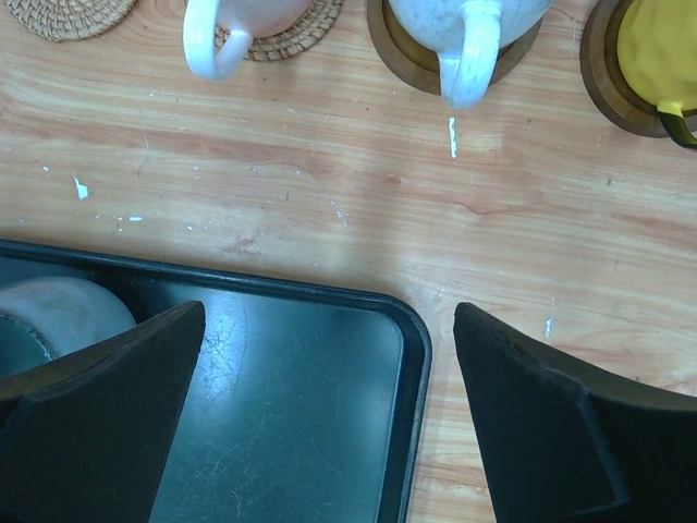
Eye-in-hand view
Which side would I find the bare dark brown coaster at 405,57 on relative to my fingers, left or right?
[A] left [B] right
[B] right

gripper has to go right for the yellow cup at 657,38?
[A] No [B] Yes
[B] Yes

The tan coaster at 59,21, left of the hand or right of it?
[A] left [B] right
[A] left

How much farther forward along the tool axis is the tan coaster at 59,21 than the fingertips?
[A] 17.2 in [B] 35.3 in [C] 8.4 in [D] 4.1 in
[C] 8.4 in

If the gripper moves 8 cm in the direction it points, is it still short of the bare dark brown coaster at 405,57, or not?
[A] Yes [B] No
[A] Yes

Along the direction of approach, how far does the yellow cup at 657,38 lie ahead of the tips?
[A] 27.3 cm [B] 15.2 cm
[B] 15.2 cm

